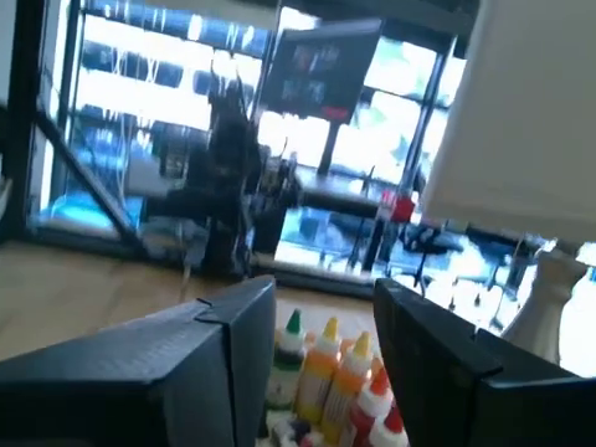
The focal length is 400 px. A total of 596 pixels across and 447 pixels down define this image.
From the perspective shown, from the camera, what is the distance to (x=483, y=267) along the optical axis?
3.796 meters

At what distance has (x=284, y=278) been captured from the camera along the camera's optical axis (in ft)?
2.584

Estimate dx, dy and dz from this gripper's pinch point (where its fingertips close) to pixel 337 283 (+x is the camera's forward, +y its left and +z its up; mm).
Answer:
(724, -71, -104)

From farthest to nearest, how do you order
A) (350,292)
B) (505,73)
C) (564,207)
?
(350,292)
(505,73)
(564,207)

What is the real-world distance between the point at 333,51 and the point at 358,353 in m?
1.078

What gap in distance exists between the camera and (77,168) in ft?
2.203

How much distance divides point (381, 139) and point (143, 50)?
6.980 ft

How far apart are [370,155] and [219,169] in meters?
3.241

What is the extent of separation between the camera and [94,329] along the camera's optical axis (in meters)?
0.494

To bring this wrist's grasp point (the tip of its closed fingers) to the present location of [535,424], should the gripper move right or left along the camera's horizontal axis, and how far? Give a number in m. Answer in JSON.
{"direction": "right", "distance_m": 0.019}

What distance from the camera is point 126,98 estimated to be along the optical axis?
124.97 inches

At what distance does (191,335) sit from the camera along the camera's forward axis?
0.064 m

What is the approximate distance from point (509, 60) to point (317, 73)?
1082 mm

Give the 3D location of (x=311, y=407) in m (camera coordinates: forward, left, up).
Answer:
(0.417, -0.013, -0.191)

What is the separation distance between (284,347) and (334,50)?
3.533 ft

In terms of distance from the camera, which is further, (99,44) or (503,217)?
(99,44)

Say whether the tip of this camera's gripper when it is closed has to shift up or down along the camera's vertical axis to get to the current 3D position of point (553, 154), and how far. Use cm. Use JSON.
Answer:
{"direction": "up", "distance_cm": 6.3}

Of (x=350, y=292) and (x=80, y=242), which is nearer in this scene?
(x=80, y=242)

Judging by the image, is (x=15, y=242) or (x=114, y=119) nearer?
(x=15, y=242)

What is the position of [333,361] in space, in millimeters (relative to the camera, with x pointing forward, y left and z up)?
(411, -36, -140)

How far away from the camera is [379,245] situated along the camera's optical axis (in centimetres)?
323.7

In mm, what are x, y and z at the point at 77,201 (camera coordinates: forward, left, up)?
(748, 412, 40)

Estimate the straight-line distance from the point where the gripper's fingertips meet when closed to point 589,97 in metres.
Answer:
0.249

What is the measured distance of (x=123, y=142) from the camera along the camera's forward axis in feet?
10.582

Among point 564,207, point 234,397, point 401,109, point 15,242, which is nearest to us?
point 234,397

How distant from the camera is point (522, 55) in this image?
0.281m

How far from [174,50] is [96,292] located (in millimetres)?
3039
